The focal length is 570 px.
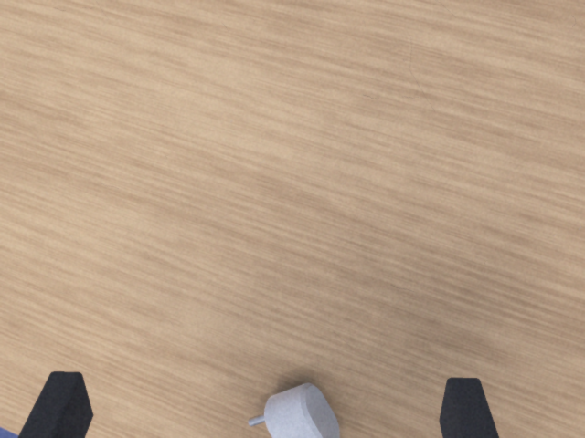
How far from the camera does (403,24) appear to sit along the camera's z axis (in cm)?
23.7

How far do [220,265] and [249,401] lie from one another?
81 mm

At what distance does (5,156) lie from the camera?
31.9 cm

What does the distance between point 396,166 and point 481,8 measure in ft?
0.236

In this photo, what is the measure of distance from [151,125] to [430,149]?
5.35 inches

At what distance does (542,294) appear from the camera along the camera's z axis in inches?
9.89

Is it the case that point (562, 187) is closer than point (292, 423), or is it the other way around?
point (562, 187)

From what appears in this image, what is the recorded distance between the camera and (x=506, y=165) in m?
0.240

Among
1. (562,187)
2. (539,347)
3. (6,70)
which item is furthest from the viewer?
(6,70)

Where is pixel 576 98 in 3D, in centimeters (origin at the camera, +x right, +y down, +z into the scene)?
(11.1, -4.7, 22.5)

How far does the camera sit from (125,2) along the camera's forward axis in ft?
0.889

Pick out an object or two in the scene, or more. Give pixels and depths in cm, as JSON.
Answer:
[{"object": "charger", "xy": [299, 414], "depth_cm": 27.9}]

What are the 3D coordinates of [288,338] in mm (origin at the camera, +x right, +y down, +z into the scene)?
(-2, 62, 297)

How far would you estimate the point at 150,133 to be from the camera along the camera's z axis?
0.287 meters

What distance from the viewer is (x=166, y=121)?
283 millimetres

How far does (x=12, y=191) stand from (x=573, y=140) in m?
0.287

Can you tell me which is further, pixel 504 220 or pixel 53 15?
pixel 53 15

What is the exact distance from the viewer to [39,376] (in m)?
0.360
